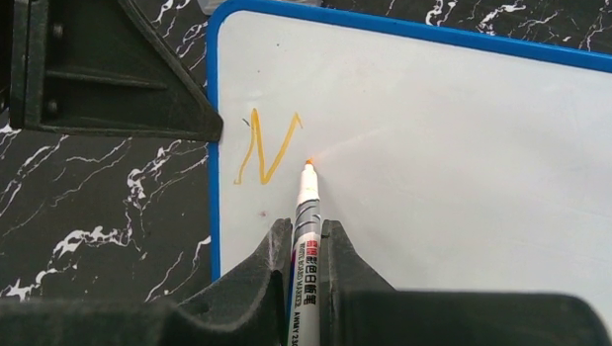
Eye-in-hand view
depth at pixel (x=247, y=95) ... 20.1 cm
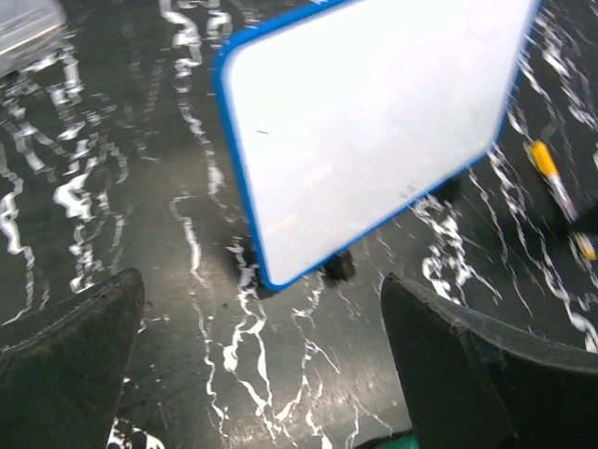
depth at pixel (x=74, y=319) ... 9.1 cm
